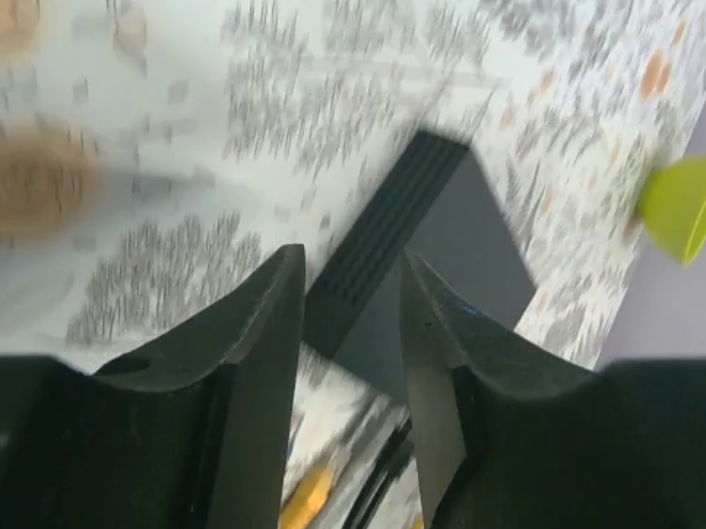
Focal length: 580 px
1. would 40 millimeters of forward travel leave the gripper short of the switch near 439,233
Return a boolean.
true
2. For alignment with the switch near 439,233, would you move the gripper left or right?
right
